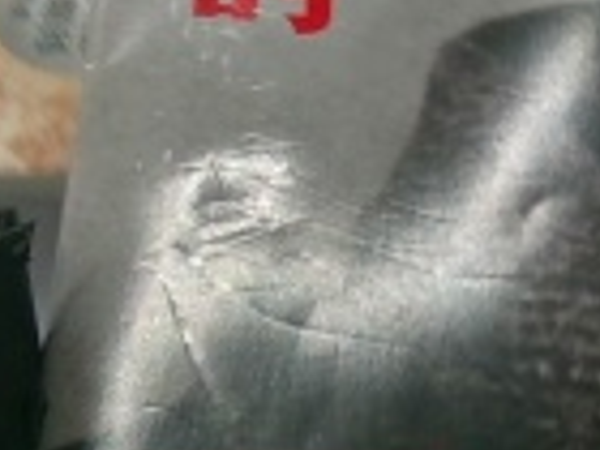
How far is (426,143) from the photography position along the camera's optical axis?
98 mm

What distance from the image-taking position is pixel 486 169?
0.097 meters

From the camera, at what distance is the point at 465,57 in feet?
0.335

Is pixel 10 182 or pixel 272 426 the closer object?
pixel 272 426

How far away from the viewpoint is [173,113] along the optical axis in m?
0.102

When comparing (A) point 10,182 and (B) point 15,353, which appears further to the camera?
(A) point 10,182

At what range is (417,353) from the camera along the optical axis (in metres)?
0.091

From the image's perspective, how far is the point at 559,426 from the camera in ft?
0.285

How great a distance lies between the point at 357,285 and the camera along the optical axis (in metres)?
0.094

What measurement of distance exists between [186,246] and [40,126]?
0.081 ft

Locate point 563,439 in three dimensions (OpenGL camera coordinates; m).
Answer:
(0.025, -0.021, -0.086)

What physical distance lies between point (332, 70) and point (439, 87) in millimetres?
12

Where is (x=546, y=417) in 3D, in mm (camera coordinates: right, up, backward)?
(24, -19, -87)

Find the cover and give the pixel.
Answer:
(559, 272)

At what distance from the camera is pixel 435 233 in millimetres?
95

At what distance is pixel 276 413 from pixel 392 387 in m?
0.011
